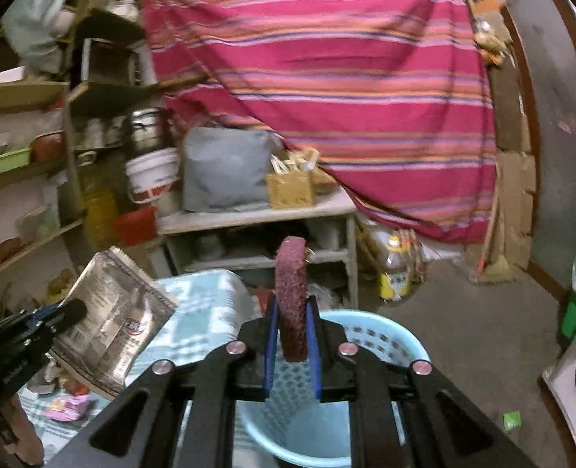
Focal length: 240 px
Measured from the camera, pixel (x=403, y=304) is 1.070 m away.
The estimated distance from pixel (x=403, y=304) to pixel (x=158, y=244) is 1.144 m.
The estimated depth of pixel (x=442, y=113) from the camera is 0.934 m.
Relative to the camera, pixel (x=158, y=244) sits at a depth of 0.879 m.
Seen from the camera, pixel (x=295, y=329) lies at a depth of 0.110 m.
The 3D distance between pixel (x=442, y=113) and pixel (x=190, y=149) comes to 1.212 m.
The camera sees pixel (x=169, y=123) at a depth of 1.046 m.
